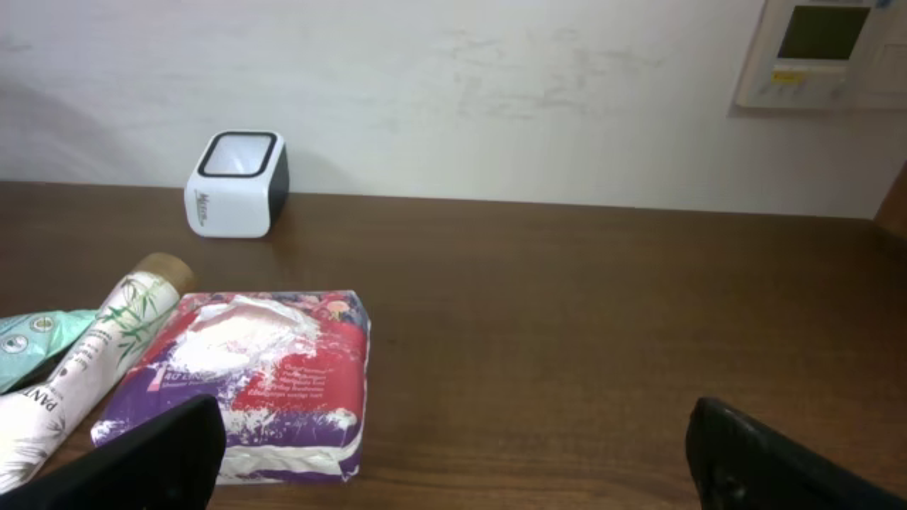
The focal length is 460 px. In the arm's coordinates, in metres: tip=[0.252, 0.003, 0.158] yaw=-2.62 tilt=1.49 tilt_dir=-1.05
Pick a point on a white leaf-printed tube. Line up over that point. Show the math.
White leaf-printed tube: pixel (43, 411)
Going straight down, the gripper lands: below the image
Offset right in the image ≈ -0.227 m
Offset up in the image ≈ 0.114 m
Image right, in the arm's axes = (cos(yaw), sin(yaw)) = (cos(-2.62), sin(-2.62)) = (-0.867, -0.498)
Image up, in the arm's axes = (-sin(yaw), cos(yaw)) = (0.498, -0.867)
Move = offset right · image right + offset up · image up = -0.227 · (-0.867, -0.498) + 0.114 · (0.498, -0.867) = (0.254, 0.014) m
Target = tip + move = (0.252, 0.003) + (0.254, 0.014) = (0.506, 0.017) m
Distance to move = √(0.254² + 0.014²) = 0.254 m
Already lined up (within 0.02 m)? 0.254 ≥ 0.02, so no
